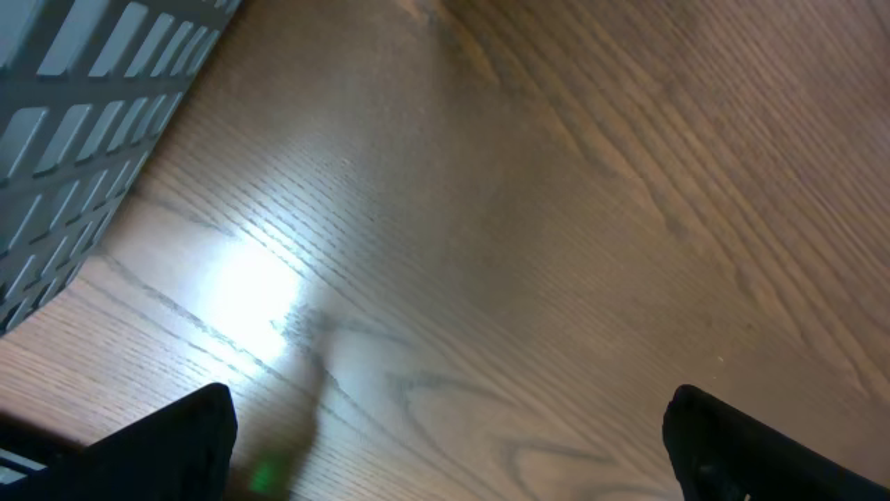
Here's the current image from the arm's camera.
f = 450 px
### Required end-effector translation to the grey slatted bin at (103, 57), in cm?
11.4 cm to the left, then 6.5 cm up, then 9.0 cm forward

